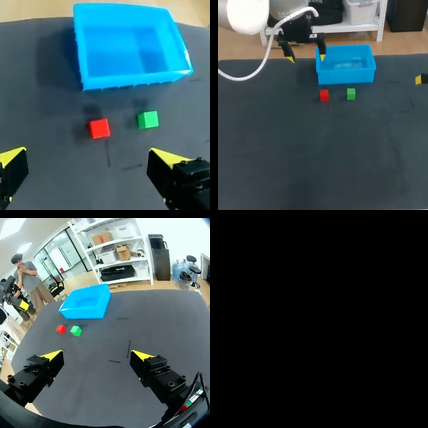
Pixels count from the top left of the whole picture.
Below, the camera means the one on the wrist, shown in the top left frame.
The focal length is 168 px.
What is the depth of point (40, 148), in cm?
28.1
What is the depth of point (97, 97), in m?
0.32
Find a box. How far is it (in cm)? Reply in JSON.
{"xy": [131, 79], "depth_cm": 27.8}
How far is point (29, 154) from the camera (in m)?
0.27
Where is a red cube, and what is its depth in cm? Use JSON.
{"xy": [98, 128], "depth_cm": 27.9}
